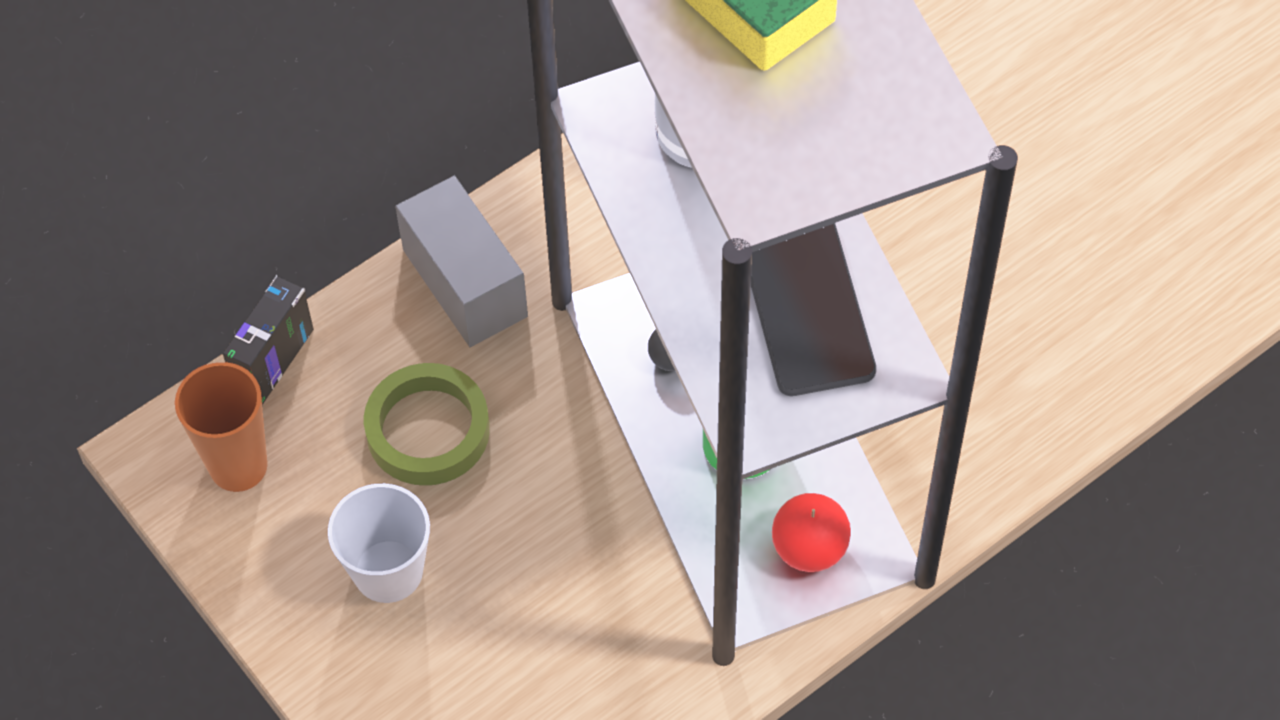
Question: I'd like the distance from the camera to the cup seen at x=222, y=412. No need to be exact.
Answer: 2.2 m.

Question: the phone seen at x=811, y=314 vs the block seen at x=462, y=261, which is further away
Answer: The more distant is the block.

Question: What distance separates the box seen at x=272, y=334 from the camera? No need to be exact.
Answer: 2.2 m from the camera.

Question: Quick sanity check: the surface at x=344, y=531 more than 1.3 m out from the camera?
Answer: yes

Question: How far from the phone seen at x=811, y=314 is the surface at x=478, y=179? No need to be exact.
Answer: About 1.2 m.

Question: The box seen at x=272, y=334 from the surface at x=1058, y=87, distance? No need to be exact.
Answer: I get 0.7 m.

